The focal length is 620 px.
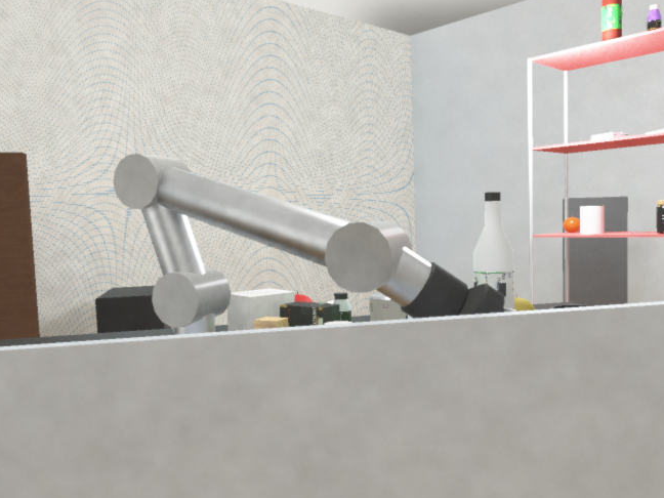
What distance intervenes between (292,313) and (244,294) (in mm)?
148

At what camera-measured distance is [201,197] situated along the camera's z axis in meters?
0.899

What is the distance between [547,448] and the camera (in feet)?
2.299

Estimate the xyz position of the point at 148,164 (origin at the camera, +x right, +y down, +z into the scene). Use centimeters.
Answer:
(-27.7, -12.7, 94.8)

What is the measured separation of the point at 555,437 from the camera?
0.702 metres

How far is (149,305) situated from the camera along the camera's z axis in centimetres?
282.5

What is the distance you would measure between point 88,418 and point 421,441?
1.126 ft

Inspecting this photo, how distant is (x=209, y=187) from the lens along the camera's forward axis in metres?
0.902

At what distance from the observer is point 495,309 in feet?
2.374

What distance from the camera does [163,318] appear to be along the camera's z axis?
95.5 cm

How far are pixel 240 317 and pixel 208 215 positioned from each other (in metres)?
0.590

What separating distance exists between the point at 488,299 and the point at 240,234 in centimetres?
35.4

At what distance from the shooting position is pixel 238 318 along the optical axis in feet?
4.770

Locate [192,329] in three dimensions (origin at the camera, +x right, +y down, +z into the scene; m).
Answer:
(-0.215, 0.123, 0.958)

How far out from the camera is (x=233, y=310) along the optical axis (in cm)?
147.1

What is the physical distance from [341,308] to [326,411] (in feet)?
2.380

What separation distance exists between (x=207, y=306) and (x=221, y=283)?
5.5 centimetres

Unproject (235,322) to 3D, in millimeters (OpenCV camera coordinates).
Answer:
(-228, 172, 1467)
